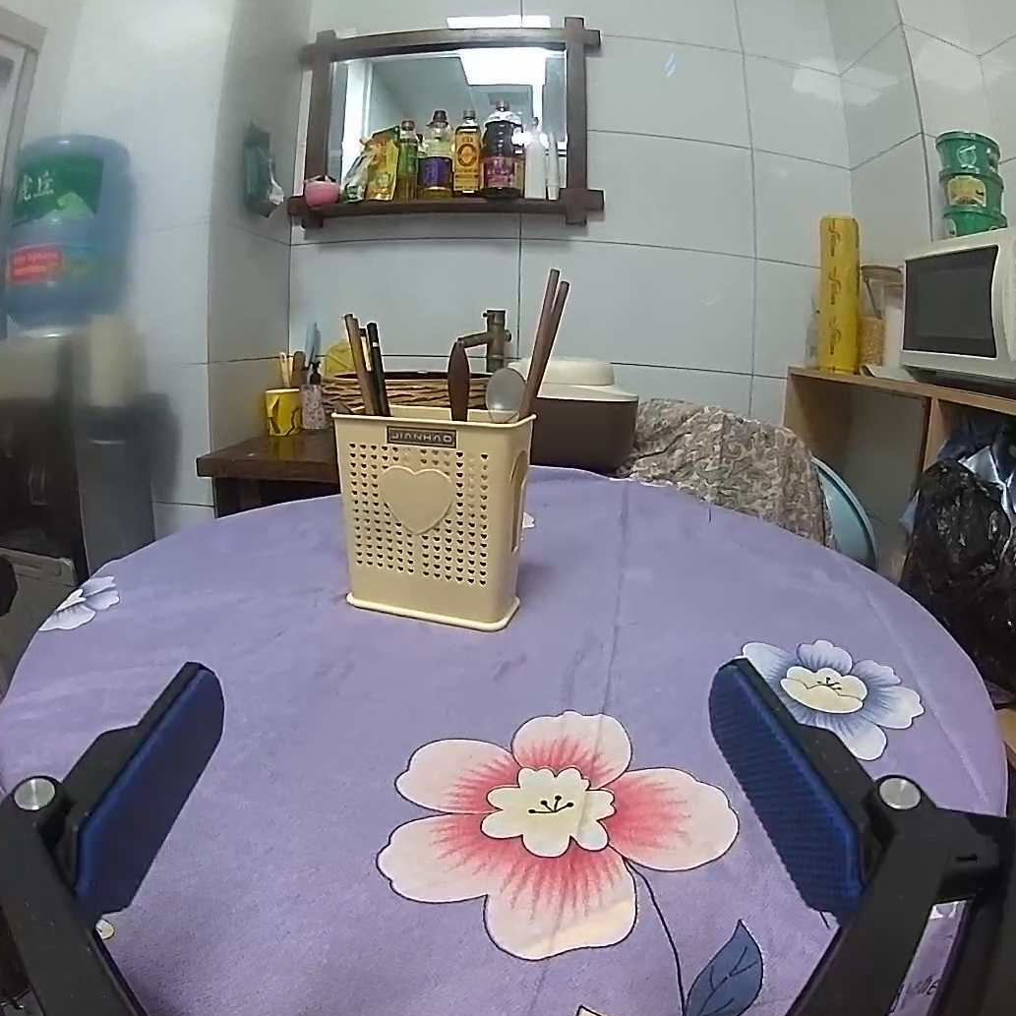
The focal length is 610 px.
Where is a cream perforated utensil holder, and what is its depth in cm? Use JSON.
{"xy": [434, 490], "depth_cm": 42.8}
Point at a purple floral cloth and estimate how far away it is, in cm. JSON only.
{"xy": [461, 880], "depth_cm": 21.6}
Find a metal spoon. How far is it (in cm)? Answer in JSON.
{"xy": [505, 388], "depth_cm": 46.1}
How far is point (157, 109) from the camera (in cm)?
99.8
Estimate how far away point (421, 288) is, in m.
1.44
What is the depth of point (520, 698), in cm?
35.5
